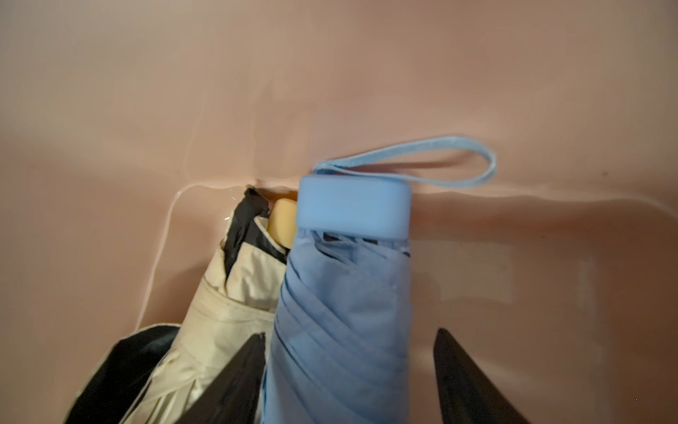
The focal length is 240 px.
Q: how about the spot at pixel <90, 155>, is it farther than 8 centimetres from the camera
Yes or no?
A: yes
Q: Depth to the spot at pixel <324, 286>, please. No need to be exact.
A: around 9 centimetres
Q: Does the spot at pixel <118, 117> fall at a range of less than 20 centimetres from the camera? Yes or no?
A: yes
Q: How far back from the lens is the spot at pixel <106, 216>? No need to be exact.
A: around 12 centimetres
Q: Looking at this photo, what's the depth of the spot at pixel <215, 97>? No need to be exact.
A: around 8 centimetres
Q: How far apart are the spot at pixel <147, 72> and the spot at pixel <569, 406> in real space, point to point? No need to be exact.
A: around 22 centimetres
